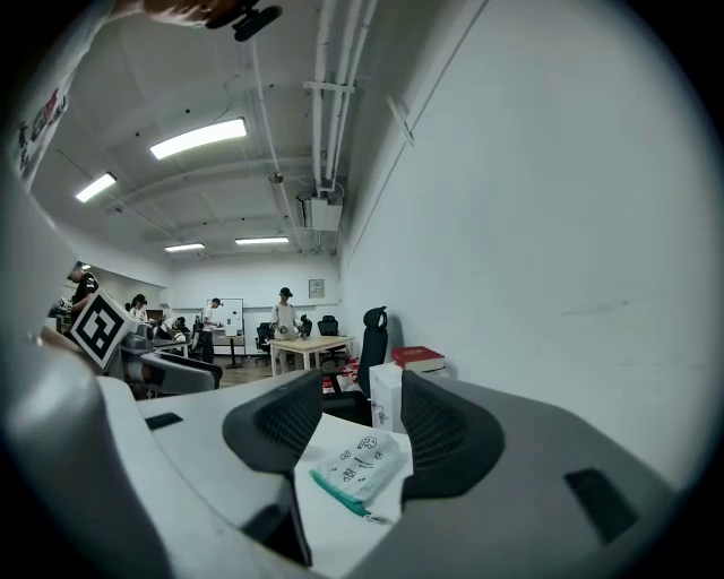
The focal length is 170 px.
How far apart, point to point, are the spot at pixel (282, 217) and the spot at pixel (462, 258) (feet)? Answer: My estimate is 13.5 ft.
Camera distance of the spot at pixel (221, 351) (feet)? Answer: 12.6 ft, roughly.
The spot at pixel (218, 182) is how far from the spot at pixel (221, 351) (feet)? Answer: It comes to 13.7 ft.
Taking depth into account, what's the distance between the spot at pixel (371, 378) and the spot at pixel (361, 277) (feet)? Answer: Best guess: 5.4 ft.
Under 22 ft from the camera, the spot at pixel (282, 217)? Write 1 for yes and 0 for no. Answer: 1
